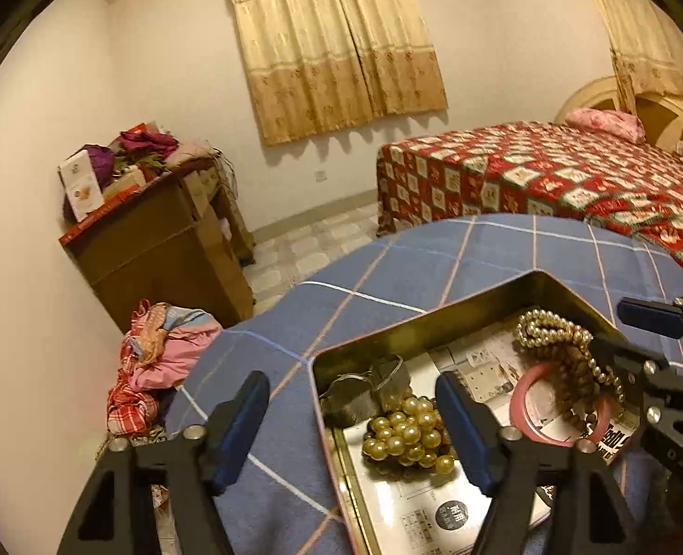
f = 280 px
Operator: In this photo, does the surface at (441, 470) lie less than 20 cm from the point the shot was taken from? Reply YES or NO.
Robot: YES
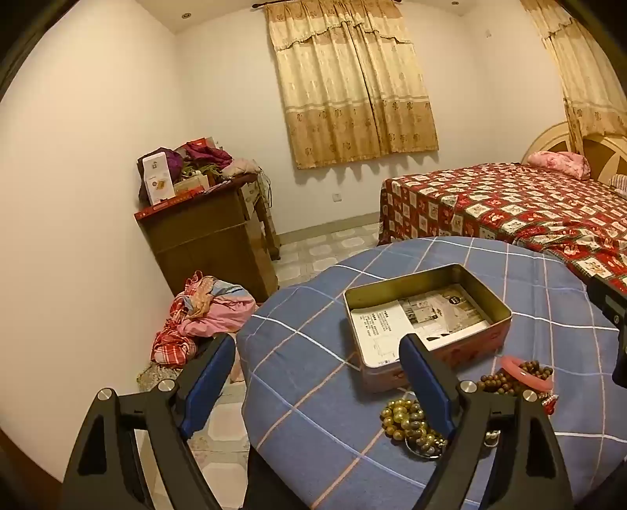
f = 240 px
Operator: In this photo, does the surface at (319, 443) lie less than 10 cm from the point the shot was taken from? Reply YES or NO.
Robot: NO
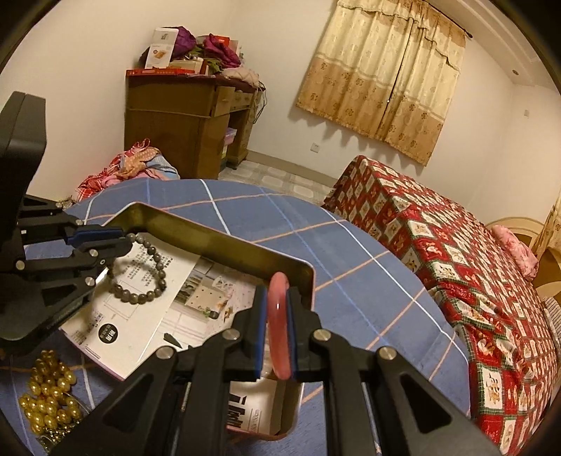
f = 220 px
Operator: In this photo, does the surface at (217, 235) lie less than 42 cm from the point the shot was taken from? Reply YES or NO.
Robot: YES
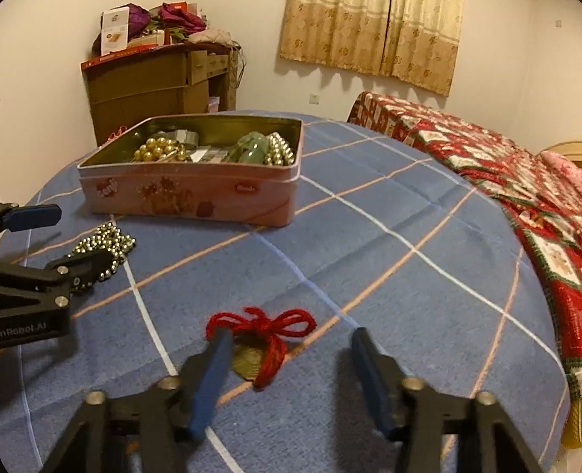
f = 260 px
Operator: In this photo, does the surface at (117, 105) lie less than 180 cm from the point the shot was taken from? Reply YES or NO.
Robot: YES
